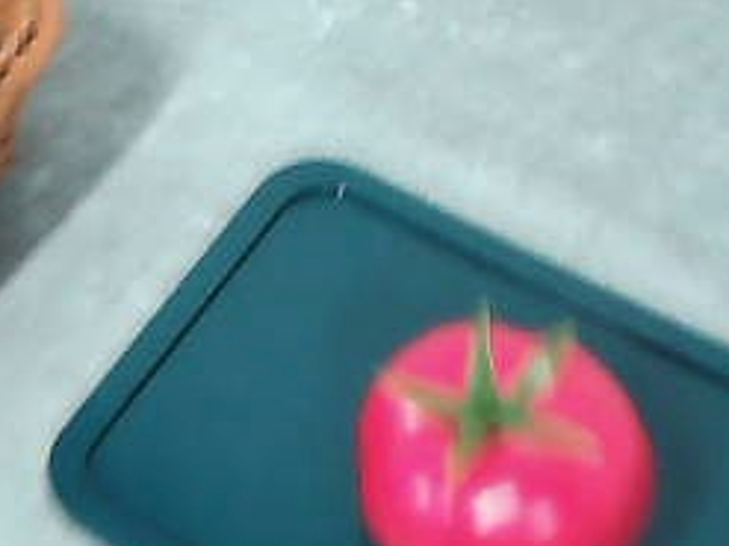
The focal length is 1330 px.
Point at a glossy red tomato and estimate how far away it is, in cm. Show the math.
Position in the image: (506, 458)
Edges: (361, 464), (653, 464)
Apparent span = 653 - 361 = 292 px
Actual span ≈ 7.6 cm
Distance = focal length * actual span / apparent span = 1330 * 7.6 / 292 = 34.6 cm
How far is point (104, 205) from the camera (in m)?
0.484
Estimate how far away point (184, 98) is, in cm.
50.0
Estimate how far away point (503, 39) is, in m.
0.490
